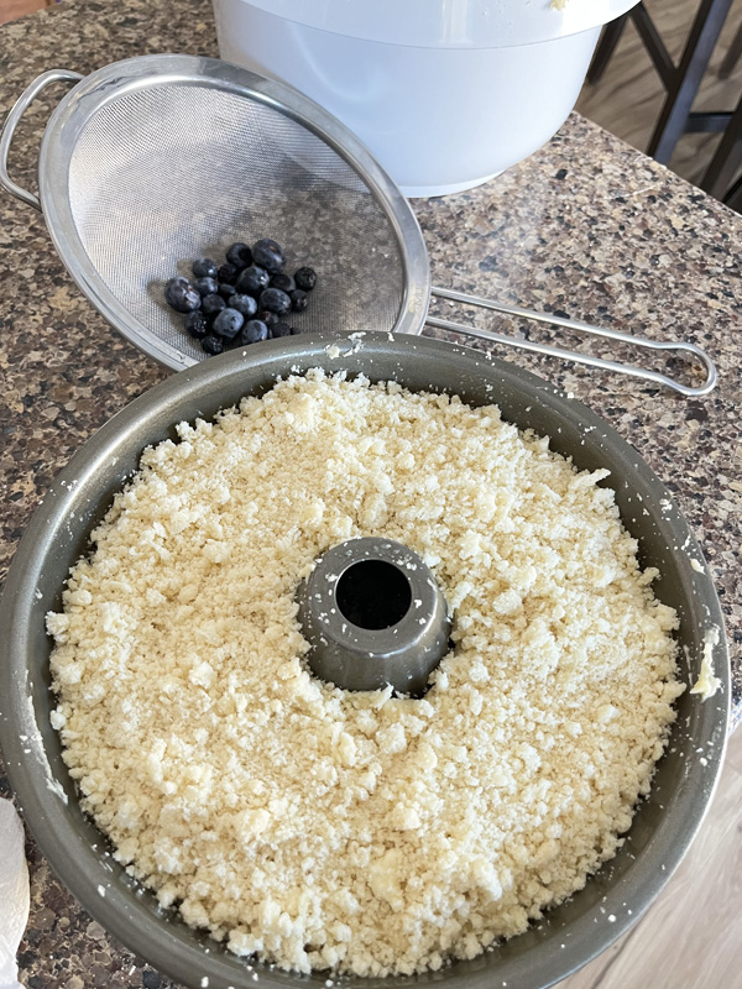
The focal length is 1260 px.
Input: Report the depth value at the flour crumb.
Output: 43.8 cm
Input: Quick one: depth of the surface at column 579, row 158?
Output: 70.4 cm
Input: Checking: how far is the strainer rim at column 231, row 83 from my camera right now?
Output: 61.8 cm
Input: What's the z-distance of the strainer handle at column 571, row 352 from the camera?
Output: 59.2 cm
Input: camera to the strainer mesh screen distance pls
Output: 63.6 cm
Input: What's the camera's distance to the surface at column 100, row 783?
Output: 43.4 cm
